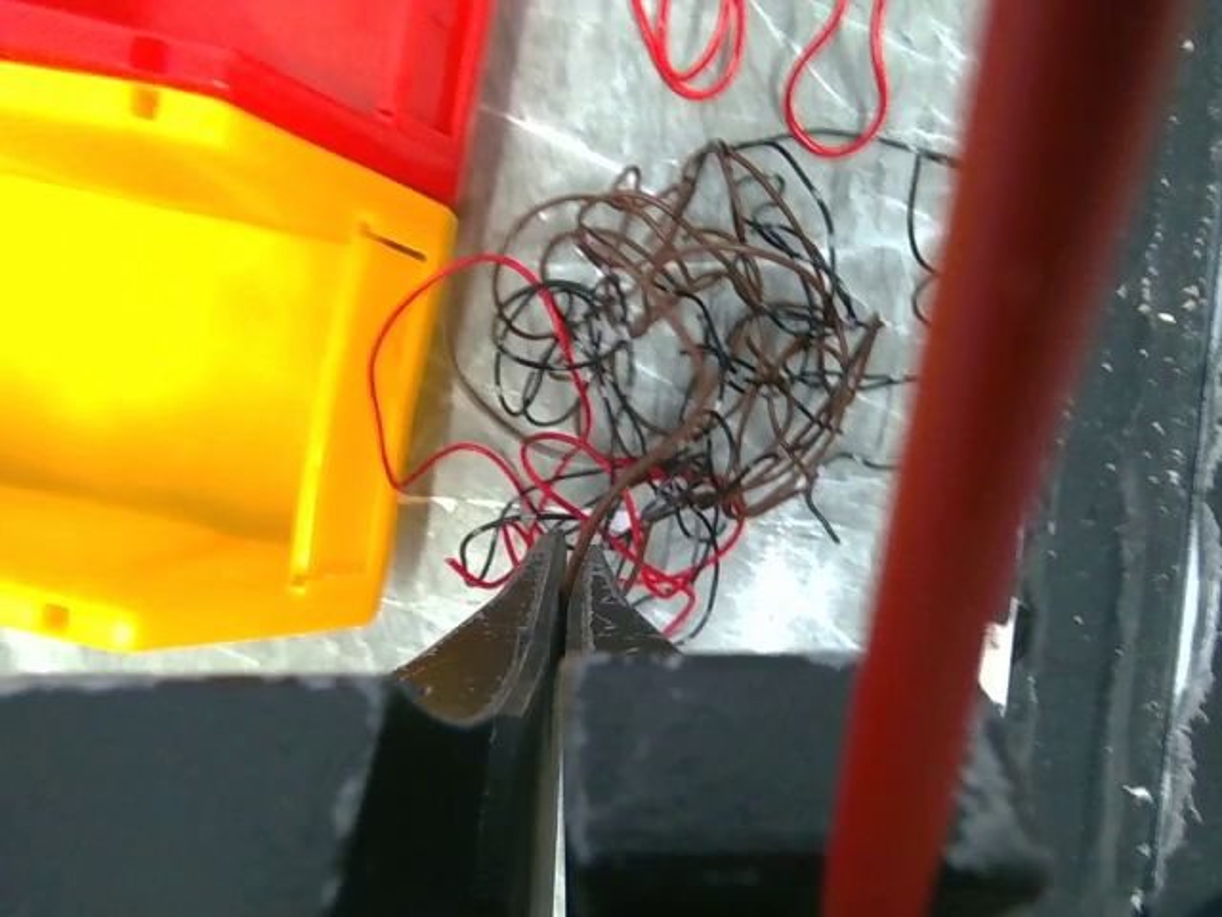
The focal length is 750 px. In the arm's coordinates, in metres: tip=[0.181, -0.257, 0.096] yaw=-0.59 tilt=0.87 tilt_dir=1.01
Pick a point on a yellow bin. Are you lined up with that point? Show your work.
Yellow bin: pixel (205, 272)
Where the gripper would land if lowered straight down: (599, 516)
Error right in the image ≈ -0.125 m
Error up in the image ≈ 0.075 m
Image right, in the arm's axes = (cos(yaw), sin(yaw)) = (cos(-0.59), sin(-0.59)) = (0.831, -0.556)
Image up, in the arm's axes = (-sin(yaw), cos(yaw)) = (0.556, 0.831)
Move = error right · image right + error up · image up = -0.125 · (0.831, -0.556) + 0.075 · (0.556, 0.831) = (-0.062, 0.132) m
Target = tip + move = (0.181, -0.257) + (-0.062, 0.132) = (0.119, -0.125) m
Distance to move = √((-0.062)² + 0.132²) = 0.146 m
Lined up (within 0.02 m)? 0.146 ≥ 0.02, so no
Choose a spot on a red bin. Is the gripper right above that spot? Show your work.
Red bin: pixel (396, 94)
Where the gripper would land if lowered straight down: (599, 516)
Error right in the image ≈ -0.051 m
Error up in the image ≈ 0.110 m
Image right, in the arm's axes = (cos(yaw), sin(yaw)) = (cos(-0.59), sin(-0.59)) = (0.831, -0.556)
Image up, in the arm's axes = (-sin(yaw), cos(yaw)) = (0.556, 0.831)
Move = error right · image right + error up · image up = -0.051 · (0.831, -0.556) + 0.110 · (0.556, 0.831) = (0.019, 0.120) m
Target = tip + move = (0.181, -0.257) + (0.019, 0.120) = (0.200, -0.137) m
Distance to move = √(0.019² + 0.120²) = 0.121 m
Lined up (within 0.02 m)? 0.121 ≥ 0.02, so no
